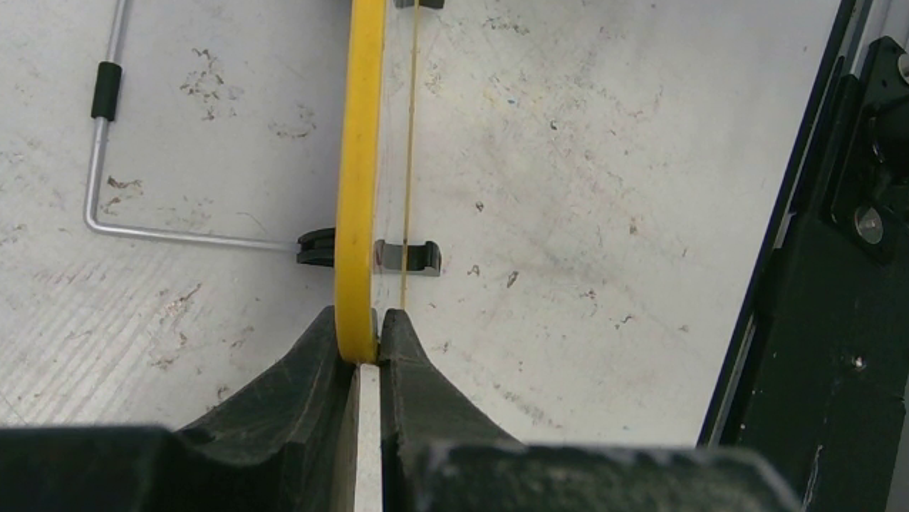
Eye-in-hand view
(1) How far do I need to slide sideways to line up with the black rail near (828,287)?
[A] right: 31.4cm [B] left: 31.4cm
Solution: [A]
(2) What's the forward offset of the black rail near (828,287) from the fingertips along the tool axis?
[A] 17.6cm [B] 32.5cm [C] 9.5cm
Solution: [A]
